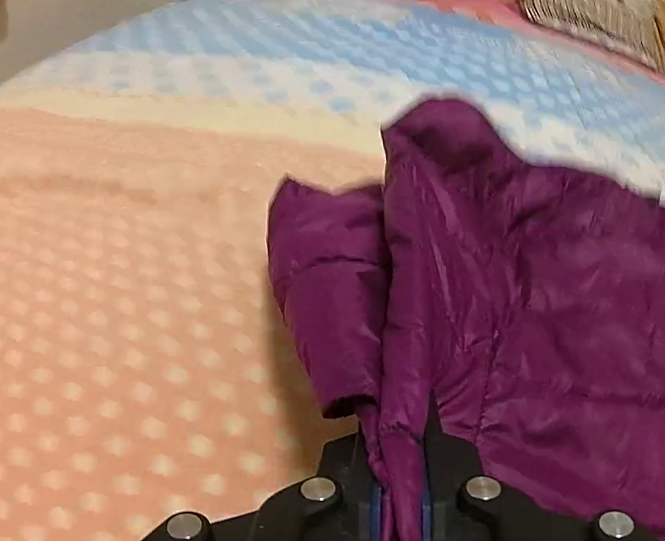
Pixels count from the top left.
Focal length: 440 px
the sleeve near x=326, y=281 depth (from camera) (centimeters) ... 14.1
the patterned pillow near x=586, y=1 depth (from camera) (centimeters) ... 115.6
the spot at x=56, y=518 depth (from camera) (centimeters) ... 13.2
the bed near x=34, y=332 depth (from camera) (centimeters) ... 19.5
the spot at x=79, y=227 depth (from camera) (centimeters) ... 25.8
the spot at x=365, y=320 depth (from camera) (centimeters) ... 12.2
